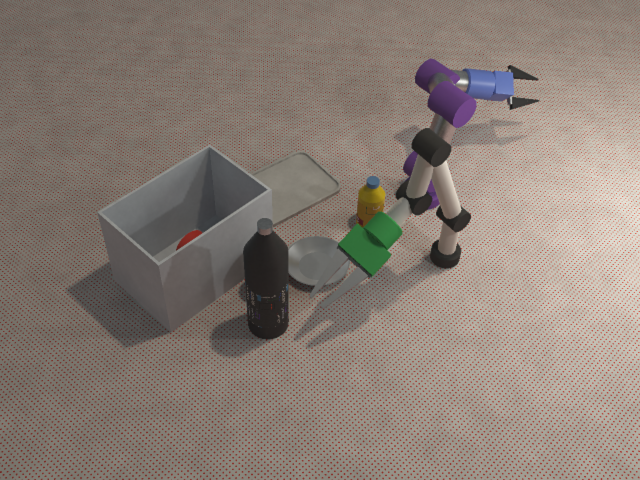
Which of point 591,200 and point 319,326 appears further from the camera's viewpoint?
point 591,200

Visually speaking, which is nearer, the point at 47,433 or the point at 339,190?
the point at 47,433

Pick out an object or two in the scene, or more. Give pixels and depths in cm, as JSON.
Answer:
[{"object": "bottle", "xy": [369, 200], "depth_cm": 188.5}]

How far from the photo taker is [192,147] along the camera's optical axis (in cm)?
214.4

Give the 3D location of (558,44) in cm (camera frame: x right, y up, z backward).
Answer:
(72.5, 59.4, -249.9)

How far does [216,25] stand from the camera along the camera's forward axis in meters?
2.522

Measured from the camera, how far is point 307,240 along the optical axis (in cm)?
190.7

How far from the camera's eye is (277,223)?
6.430 ft

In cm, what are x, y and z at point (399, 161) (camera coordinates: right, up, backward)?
(20.6, 20.3, -212.7)

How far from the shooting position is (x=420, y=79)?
79.05 inches

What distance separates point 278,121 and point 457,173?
502mm

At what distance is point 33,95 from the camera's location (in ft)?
7.452

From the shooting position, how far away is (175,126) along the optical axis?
7.212ft

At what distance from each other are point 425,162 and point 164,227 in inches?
24.85

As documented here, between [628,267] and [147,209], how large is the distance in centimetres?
110.2

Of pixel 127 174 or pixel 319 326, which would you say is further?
pixel 127 174

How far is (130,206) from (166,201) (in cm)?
10.1

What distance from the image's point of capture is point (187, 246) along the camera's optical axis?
1.620 meters
